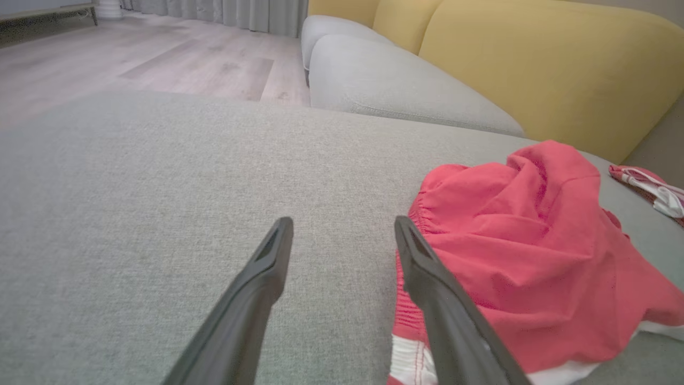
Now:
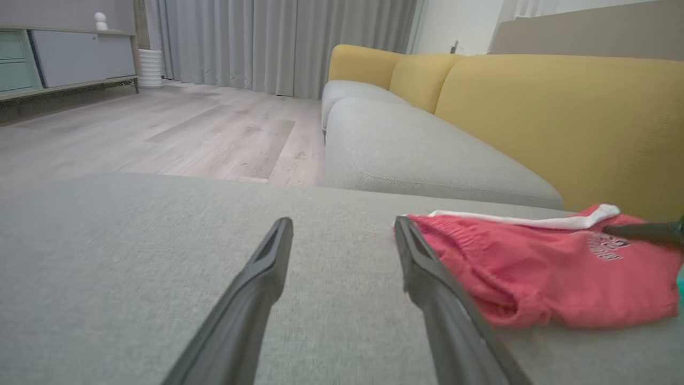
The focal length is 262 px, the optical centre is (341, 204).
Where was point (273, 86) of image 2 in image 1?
[246, 20]
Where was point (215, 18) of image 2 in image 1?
out of view
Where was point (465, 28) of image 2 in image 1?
out of view
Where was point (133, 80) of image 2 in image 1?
[90, 10]
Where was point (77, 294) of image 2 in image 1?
[164, 160]
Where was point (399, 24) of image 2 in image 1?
out of view
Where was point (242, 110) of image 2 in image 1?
[215, 46]
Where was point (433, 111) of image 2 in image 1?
[416, 52]
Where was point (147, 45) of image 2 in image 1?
out of view
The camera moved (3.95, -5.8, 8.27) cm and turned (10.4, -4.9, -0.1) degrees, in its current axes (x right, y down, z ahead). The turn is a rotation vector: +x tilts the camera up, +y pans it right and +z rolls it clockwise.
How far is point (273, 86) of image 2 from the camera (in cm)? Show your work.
Match in image 1: (246, 20)
Lens distortion: small
With the camera's turn undone = (246, 20) rotated by (-10.4, 4.9, 0.1) degrees = (279, 87)
Disparity in x = 279 - 273 = 6 px, too small to triangulate
Depth by eye ≈ 341.4 cm
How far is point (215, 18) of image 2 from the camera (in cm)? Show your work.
Match in image 1: out of view, so can't triangulate
Depth by eye ≈ 300.3 cm
